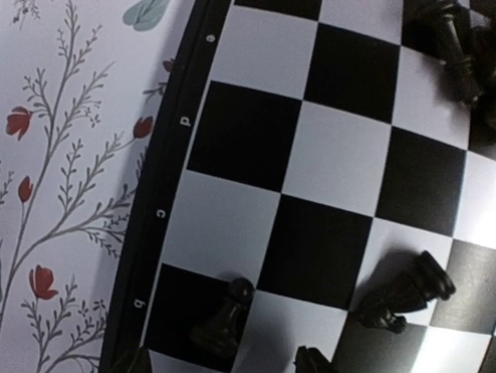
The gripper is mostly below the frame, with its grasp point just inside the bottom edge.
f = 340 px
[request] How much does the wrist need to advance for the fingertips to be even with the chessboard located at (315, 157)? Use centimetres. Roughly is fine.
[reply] 4 cm
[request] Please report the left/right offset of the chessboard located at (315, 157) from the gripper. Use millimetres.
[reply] right by 29 mm
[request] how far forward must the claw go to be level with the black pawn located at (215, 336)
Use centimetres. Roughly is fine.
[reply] 1 cm
